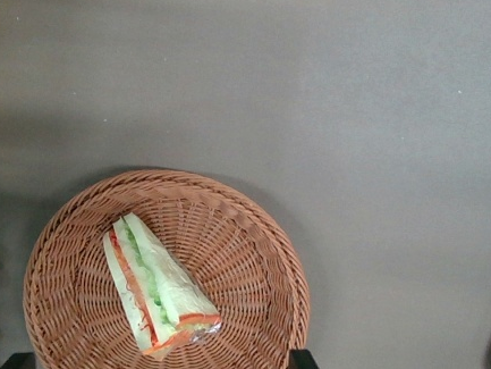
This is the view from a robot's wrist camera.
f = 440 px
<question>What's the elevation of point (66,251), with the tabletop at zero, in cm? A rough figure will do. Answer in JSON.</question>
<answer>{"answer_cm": 3}</answer>
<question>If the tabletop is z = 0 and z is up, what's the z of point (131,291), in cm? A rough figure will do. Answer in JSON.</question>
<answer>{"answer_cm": 9}</answer>
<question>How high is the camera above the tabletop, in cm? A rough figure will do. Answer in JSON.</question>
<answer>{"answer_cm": 47}</answer>
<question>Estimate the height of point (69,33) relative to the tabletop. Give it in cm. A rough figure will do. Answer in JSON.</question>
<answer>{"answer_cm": 0}</answer>
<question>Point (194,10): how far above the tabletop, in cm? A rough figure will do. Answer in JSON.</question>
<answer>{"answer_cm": 0}</answer>
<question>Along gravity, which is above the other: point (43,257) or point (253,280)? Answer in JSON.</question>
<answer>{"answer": "point (43,257)"}</answer>
